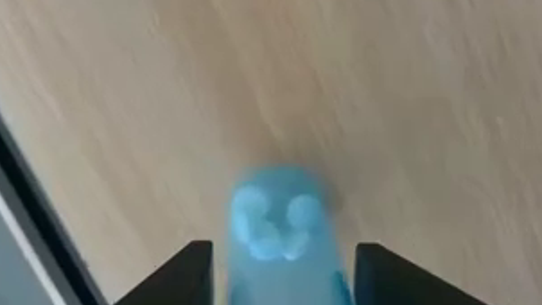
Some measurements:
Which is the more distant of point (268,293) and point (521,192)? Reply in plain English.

Of point (268,293) and point (521,192), the one with the larger depth is point (521,192).

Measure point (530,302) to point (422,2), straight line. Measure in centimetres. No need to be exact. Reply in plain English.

Point (530,302) and point (422,2) sit about 7 centimetres from each other.

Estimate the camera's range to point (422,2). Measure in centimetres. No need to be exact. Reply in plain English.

The camera's distance to point (422,2) comes out to 12 centimetres.

